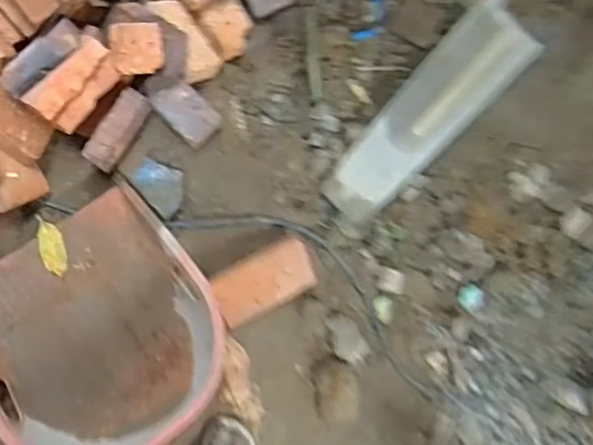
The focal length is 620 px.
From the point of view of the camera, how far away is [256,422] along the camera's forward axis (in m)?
1.212

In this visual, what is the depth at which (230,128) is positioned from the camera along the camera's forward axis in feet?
4.016

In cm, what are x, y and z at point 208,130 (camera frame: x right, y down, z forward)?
(-16.6, -17.2, 114.7)

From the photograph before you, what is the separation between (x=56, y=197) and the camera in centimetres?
114.4

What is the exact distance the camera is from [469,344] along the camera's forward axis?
1.376 meters

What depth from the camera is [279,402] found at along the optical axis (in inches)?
48.65

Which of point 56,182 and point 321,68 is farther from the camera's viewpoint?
point 321,68

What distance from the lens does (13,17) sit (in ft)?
3.443

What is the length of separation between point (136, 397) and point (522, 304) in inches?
33.12

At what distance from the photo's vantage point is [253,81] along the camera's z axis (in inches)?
48.84

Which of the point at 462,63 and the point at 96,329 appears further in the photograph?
the point at 462,63

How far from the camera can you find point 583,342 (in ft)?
4.735

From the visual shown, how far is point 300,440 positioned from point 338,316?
0.860ft

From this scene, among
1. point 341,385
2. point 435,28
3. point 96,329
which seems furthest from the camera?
point 435,28

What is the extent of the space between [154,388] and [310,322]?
0.343 metres

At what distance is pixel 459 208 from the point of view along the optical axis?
1.392 m

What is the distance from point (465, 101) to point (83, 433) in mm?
1001

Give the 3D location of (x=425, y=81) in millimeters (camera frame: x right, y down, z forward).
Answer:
(261, -292, 1341)

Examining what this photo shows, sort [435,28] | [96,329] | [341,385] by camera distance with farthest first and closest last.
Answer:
[435,28]
[341,385]
[96,329]

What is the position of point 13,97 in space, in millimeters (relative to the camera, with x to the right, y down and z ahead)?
(-491, -217, 1019)

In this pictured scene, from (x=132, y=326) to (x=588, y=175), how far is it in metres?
1.038

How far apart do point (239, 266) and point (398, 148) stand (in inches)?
16.09

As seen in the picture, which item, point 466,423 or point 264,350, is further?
point 466,423
